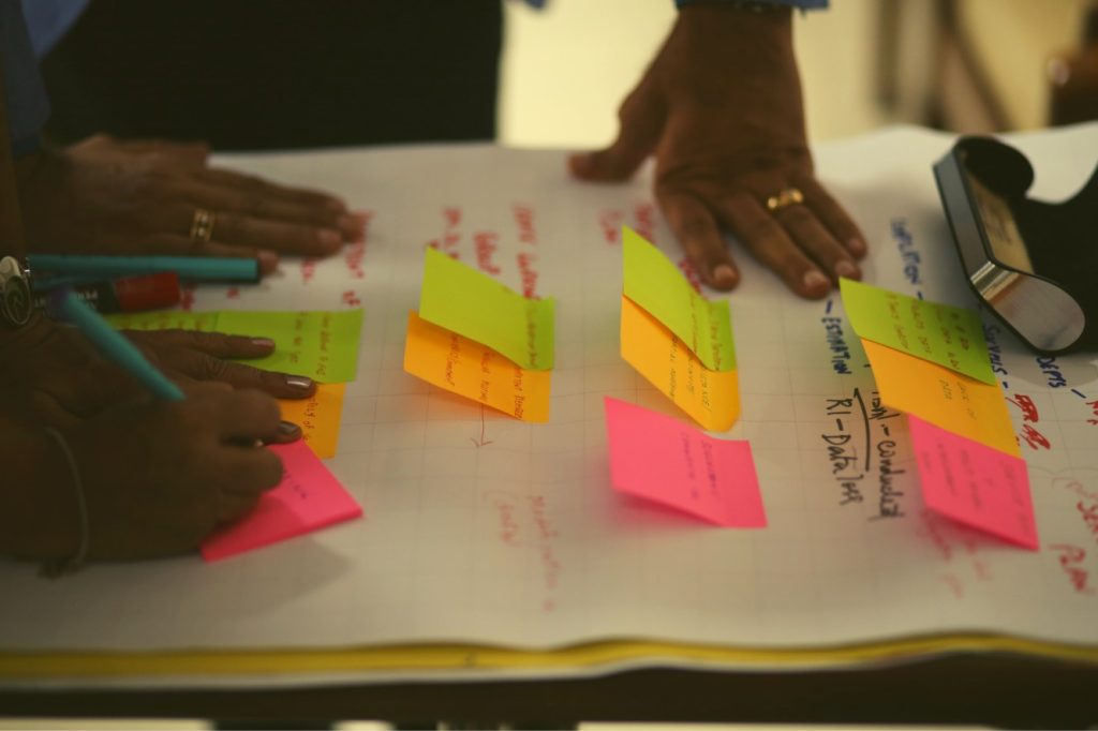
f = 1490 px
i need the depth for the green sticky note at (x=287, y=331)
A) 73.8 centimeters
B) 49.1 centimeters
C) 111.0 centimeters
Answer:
A
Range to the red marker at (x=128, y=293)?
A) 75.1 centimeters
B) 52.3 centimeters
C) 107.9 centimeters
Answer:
A
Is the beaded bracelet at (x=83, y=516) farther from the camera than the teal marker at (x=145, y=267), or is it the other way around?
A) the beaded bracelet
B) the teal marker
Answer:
B
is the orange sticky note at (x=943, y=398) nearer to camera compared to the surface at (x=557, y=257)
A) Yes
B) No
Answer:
A
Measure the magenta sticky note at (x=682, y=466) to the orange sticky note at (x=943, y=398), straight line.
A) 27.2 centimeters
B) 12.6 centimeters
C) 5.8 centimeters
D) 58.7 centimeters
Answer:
B
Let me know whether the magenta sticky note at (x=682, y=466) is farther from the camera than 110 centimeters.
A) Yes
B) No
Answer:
B
